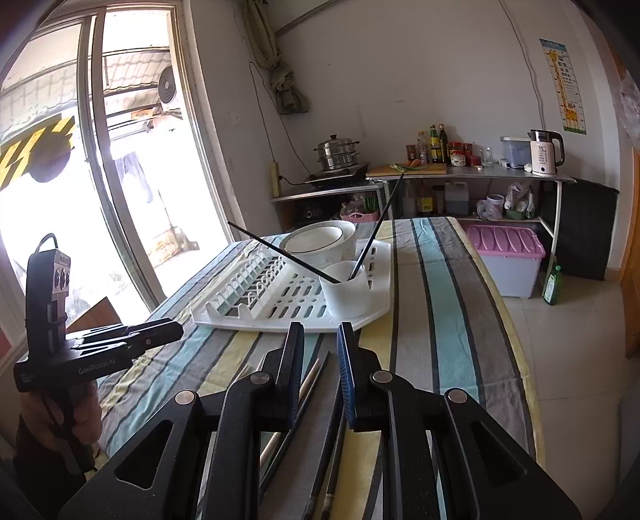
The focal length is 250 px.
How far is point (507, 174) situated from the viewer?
0.897 m

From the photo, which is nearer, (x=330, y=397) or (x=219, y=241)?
(x=330, y=397)

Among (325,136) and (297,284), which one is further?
(325,136)

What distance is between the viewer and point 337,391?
0.841ft

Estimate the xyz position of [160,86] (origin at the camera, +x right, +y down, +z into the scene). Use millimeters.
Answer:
(-1599, -1844, 1584)

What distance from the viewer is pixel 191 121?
111.1 cm

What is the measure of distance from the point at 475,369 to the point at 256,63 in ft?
6.416

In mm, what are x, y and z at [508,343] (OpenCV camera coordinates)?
(240, 95, 232)

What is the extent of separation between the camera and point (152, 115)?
6.970ft

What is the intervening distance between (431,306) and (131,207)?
2.925 m

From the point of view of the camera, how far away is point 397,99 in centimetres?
129.1

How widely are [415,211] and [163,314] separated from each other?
1510mm

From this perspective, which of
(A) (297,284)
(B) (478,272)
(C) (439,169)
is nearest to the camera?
(B) (478,272)

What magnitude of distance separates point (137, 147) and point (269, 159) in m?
2.142

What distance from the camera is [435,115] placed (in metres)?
1.231

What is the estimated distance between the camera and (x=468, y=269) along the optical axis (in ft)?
1.267

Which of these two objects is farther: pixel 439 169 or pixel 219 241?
pixel 219 241

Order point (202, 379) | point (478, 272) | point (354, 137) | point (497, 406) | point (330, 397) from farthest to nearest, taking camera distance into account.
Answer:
point (354, 137)
point (478, 272)
point (202, 379)
point (330, 397)
point (497, 406)

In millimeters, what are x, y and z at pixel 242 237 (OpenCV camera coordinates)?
(-468, -194, 1469)

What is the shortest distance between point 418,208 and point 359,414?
162.5 cm

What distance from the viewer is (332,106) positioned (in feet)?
4.936

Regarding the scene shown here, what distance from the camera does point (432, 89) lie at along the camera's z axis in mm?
1141

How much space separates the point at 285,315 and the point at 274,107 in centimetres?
165.0
